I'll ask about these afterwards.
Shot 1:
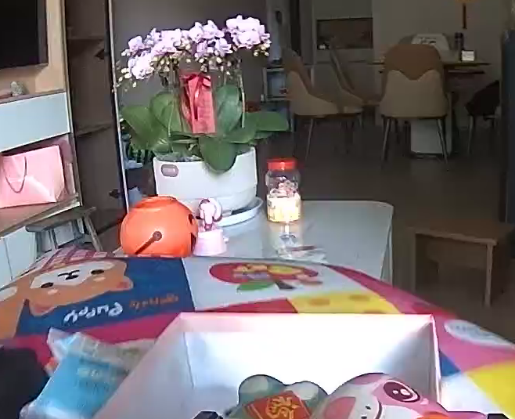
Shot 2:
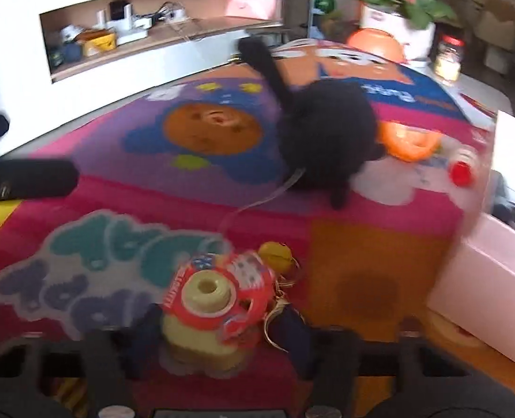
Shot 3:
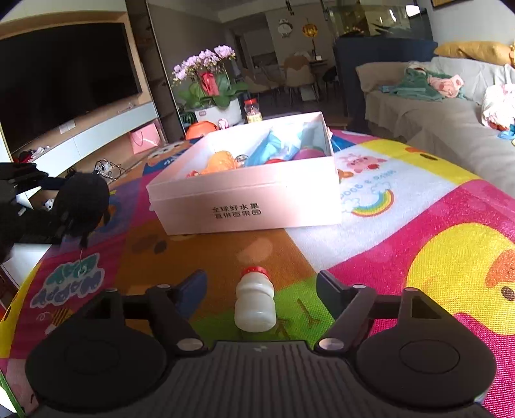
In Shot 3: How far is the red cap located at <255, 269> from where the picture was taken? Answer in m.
0.17 meters
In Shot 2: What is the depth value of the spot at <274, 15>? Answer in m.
2.14 meters
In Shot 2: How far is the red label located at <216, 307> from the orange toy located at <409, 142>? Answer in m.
0.23 meters
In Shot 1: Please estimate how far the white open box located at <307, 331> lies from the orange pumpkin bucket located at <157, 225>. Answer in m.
0.68 meters
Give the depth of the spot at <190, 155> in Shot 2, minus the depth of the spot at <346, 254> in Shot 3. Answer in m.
0.08 meters
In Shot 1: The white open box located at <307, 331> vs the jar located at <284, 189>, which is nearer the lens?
The white open box
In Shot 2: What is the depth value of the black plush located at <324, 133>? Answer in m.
0.21 meters
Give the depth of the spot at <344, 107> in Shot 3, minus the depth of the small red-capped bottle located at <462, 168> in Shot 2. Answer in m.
1.68 meters
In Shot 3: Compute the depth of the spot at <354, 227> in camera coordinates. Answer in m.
0.21 meters
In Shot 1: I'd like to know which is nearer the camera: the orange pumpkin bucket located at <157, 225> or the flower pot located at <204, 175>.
The orange pumpkin bucket
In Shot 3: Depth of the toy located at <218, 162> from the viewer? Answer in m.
0.32 meters
